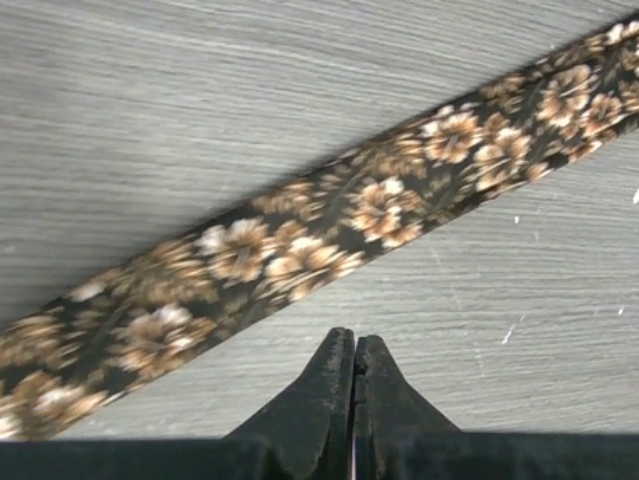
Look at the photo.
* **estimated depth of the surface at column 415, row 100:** 9.5 inches
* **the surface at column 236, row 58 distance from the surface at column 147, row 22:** 1.2 inches
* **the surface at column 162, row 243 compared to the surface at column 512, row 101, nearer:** The surface at column 162, row 243
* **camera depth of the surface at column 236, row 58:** 8.4 inches
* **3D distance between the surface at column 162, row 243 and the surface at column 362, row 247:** 2.9 inches
